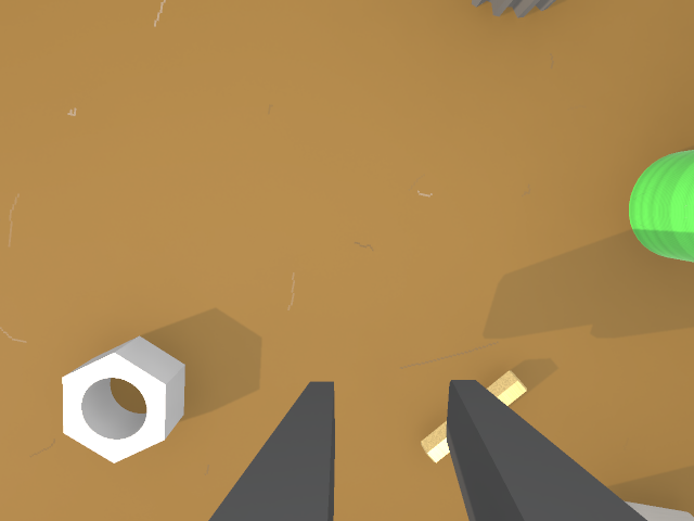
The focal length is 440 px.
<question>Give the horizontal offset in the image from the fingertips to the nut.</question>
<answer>left 74 millimeters</answer>
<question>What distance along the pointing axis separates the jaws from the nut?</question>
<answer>18 millimeters</answer>
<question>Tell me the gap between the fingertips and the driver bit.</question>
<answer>39 millimeters</answer>
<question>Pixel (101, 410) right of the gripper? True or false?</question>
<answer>false</answer>
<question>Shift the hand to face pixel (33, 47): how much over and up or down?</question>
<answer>left 89 millimeters; up 78 millimeters</answer>
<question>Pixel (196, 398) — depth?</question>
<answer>124 millimeters</answer>
